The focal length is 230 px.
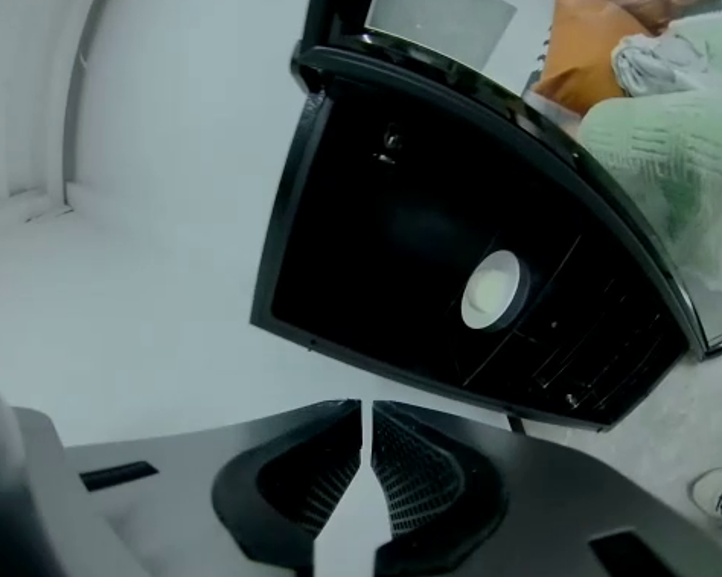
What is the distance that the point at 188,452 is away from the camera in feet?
0.169

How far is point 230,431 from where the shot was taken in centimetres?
6.9

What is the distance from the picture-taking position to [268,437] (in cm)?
6.8

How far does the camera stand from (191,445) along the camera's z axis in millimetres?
56

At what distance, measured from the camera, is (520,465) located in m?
0.049

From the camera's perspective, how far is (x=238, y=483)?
0.044 metres
